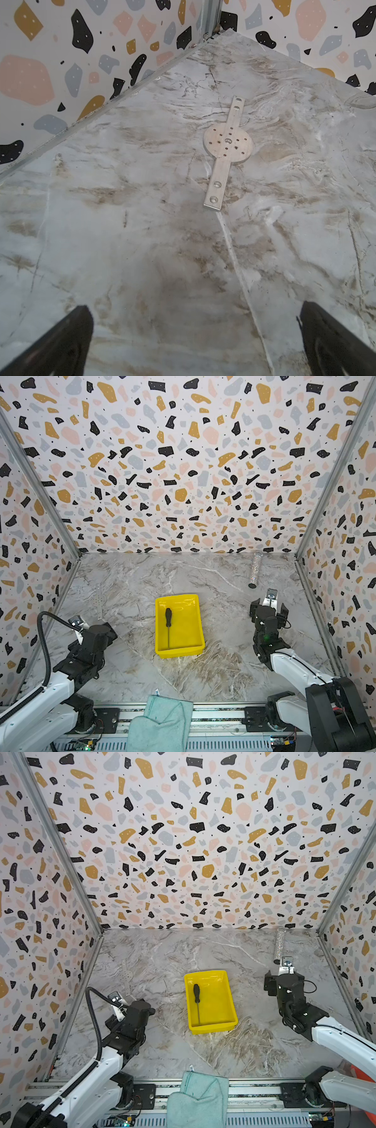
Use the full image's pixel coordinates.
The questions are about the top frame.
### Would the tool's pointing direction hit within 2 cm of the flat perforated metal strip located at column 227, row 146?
No

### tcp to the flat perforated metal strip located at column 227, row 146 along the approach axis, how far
I'd say 0.211 m.

